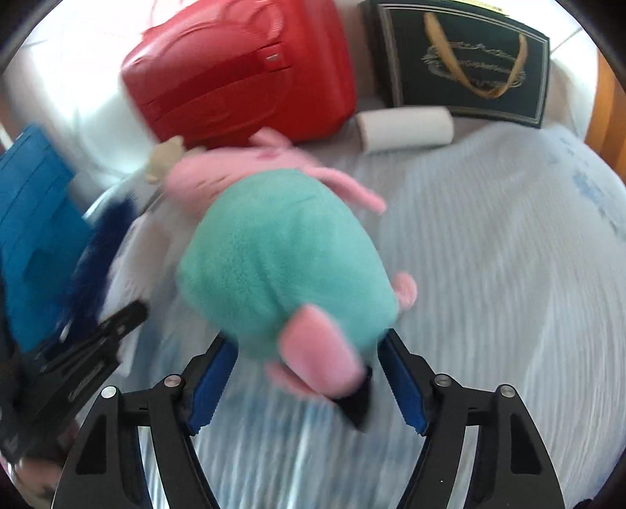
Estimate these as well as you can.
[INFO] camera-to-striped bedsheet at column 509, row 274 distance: 13.3 cm.
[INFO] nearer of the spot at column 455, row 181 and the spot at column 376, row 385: The spot at column 376, row 385.
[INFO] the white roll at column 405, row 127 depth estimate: 21.2 cm.
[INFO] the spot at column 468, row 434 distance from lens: 9.1 cm.
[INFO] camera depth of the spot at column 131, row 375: 16.8 cm.
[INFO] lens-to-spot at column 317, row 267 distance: 8.2 cm.
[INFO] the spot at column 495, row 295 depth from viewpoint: 13.0 cm.
